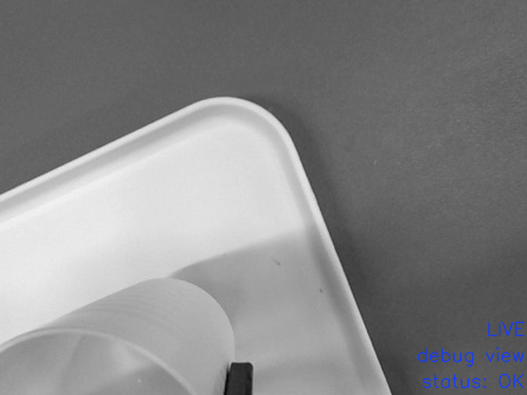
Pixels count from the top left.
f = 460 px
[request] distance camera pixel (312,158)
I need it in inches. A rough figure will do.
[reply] ~8 inches
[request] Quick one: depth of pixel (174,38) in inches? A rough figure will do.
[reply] ~8 inches
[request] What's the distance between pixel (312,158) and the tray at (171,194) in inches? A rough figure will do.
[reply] ~3 inches
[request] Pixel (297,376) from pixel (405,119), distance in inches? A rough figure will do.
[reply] ~5 inches
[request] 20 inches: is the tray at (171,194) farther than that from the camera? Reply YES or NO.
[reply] NO
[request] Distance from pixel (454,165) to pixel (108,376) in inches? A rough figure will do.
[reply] ~7 inches
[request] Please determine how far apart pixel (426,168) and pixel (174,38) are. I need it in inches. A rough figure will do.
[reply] ~5 inches
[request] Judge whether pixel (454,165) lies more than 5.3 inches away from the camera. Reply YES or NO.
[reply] YES
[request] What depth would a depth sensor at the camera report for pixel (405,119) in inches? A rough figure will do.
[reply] ~8 inches
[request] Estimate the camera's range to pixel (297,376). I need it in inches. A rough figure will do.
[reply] ~8 inches
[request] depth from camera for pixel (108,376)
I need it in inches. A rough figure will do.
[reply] ~7 inches
